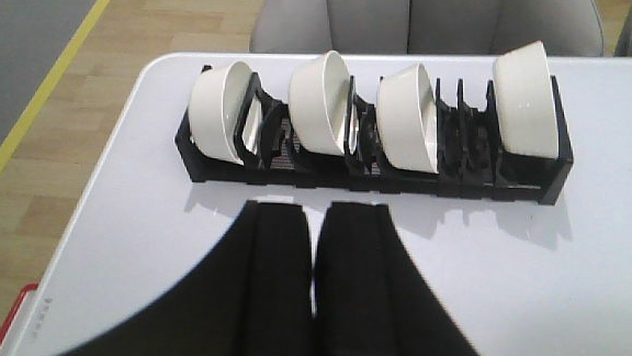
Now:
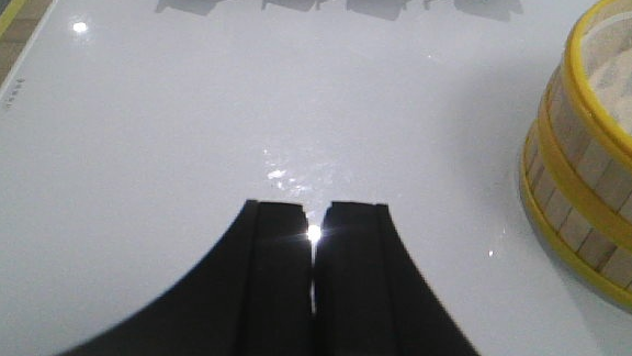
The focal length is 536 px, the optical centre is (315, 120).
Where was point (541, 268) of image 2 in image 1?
out of view
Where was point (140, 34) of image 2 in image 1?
[168, 242]
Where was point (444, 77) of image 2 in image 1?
[482, 332]
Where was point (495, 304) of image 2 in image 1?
out of view
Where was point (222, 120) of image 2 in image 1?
out of view
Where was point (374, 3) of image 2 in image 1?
[410, 213]
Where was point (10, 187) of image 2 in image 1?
out of view
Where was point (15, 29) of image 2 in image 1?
[66, 86]
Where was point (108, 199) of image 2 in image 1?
out of view
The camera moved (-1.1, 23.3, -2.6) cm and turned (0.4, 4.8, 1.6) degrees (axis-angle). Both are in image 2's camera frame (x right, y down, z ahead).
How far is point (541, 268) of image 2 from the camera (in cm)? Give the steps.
Match in image 1: out of view, so can't triangulate
Depth by eye ≈ 39.2 cm
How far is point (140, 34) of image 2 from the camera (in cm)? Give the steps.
Match in image 1: (168, 242)
Lens distortion: small
Corrected for the turn = (168, 242) rotated by (-0.4, -4.8, -1.6) degrees = (122, 254)
Disparity in y = 254 - 34 = 220 px
Pixels from centre = 254 - 120 = 134 px
Depth = (focal length × move down - pixels from centre × move ahead) / disparity = (536 × 23.3 - 134 × (-2.6)) / 220 = (12488.8 - (-348.4)) / 220 = 12837.2 / 220 = 58.4 cm
